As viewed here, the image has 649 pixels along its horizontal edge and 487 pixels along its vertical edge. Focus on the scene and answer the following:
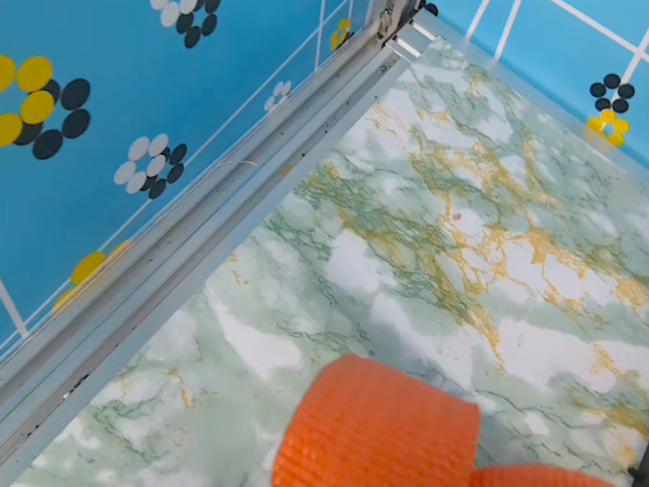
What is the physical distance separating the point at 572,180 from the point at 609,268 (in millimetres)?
78

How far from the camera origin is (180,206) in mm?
399

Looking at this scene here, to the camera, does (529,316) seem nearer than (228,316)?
No

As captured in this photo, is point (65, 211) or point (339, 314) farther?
point (339, 314)

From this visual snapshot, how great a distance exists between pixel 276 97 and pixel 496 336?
0.864 feet

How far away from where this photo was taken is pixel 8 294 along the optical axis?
1.029ft

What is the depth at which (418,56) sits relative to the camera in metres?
0.481

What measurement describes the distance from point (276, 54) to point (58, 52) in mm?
195

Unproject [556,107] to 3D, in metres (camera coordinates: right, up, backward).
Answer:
(0.222, 0.120, -0.485)

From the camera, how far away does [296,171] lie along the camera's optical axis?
41.0 centimetres

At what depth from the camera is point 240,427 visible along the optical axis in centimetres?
31.4

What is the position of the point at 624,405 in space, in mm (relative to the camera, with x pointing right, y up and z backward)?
(217, -110, -358)

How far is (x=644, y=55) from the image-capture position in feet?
1.388

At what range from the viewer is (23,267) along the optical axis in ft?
1.024

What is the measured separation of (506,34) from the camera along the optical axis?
485 mm

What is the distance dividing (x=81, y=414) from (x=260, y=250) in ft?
0.479

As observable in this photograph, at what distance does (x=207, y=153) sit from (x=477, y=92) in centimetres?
24.2

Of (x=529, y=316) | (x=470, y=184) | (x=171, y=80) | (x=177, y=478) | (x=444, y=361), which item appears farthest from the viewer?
(x=470, y=184)

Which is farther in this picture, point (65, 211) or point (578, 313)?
point (578, 313)

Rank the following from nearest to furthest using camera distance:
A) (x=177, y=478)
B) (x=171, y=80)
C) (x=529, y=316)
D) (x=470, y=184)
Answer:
(x=177, y=478) → (x=171, y=80) → (x=529, y=316) → (x=470, y=184)

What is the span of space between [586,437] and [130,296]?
327 mm

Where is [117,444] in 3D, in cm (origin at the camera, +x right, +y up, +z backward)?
(-12.0, -11.0, -30.3)

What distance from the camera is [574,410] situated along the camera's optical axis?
351mm
